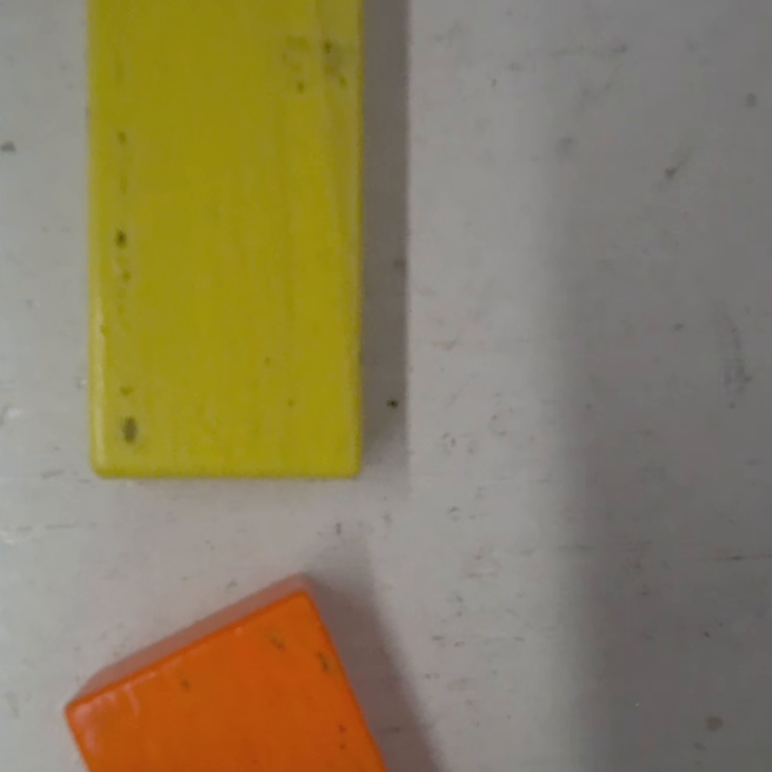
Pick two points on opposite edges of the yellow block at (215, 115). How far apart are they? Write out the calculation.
Physical span ≈ 2.9 cm
Endpoints: (87, 115), (363, 115)
Span in pixels = 363 − 87 = 276 px
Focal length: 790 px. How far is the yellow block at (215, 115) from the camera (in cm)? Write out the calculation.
Distance from the camera = focal length × physical span / span in pixels = 790 × 2.9 / 276 = 8.3 cm
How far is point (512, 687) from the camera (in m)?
0.098
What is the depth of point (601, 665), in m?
0.099
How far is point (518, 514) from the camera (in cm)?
9.8
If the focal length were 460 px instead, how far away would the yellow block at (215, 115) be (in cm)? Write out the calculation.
Distance from the camera = focal length × physical span / span in pixels = 460 × 2.9 / 276 = 4.8 cm
